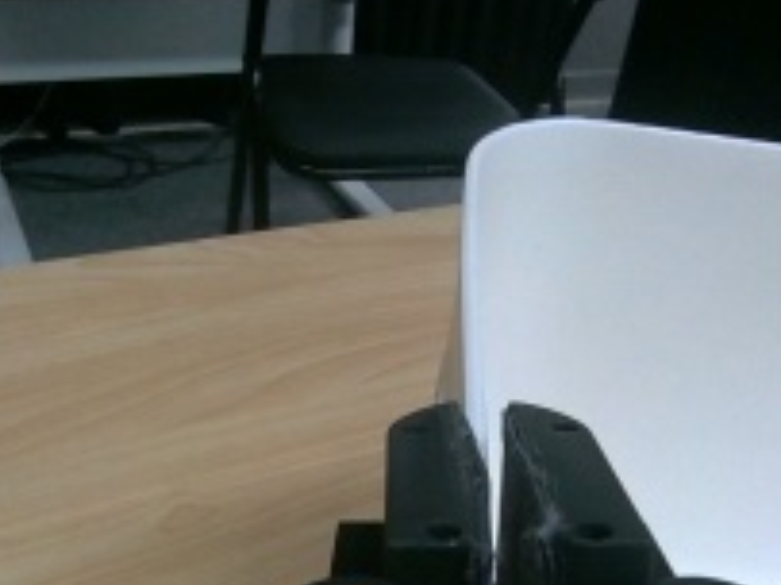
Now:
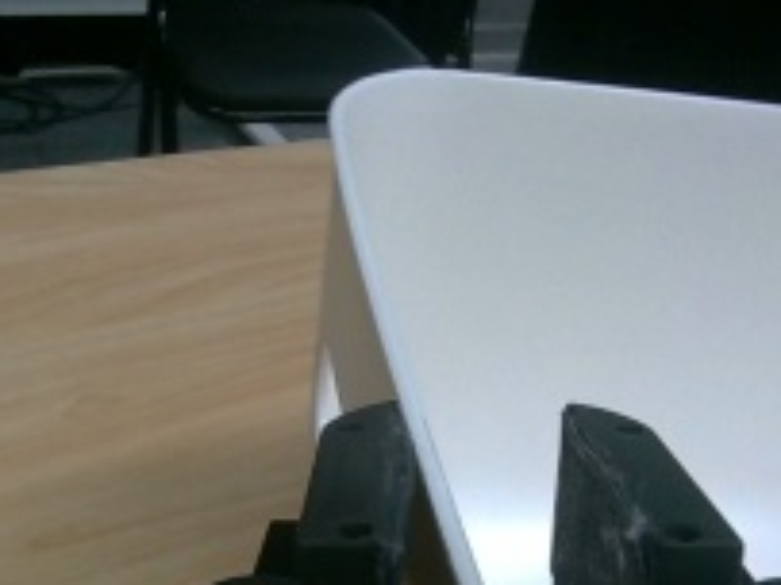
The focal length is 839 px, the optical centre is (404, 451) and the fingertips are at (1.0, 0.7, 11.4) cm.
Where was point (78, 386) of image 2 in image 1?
[174, 494]
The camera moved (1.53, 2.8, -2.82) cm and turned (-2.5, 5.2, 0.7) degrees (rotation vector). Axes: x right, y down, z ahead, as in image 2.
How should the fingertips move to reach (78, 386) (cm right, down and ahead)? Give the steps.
In image 1: (174, 494)
Lens distortion: small
Without the rotation = (174, 494) rotated by (2.5, -5.2, -0.7) degrees = (91, 461)
Parallax in y = 461 − 386 = 75 px
Pixels from centre = 461 − 451 = 10 px
Depth = (focal length × move down − pixels from centre × move ahead) / parallax = (839 × 2.8 − 10 × (-2.82)) / 75 = (2349.2 − (-28.2)) / 75 = 2377.4 / 75 = 31.7 cm
Right of the camera = (x − centre x) × depth / focal length = (78 − 404) × 31.7 / 839 = -12.3 cm
Down from the camera = (y − centre y) × depth / focal length = (386 − 451) × 31.7 / 839 = -2.5 cm
From the fingertips = (right, down, depth) − fingertips = (-12.3, -2.5, 31.7) − (1.0, 0.7, 11.4) = (-13.3, -3.2, 20.3) cm
If I closed now, would that point be between the fingertips? no
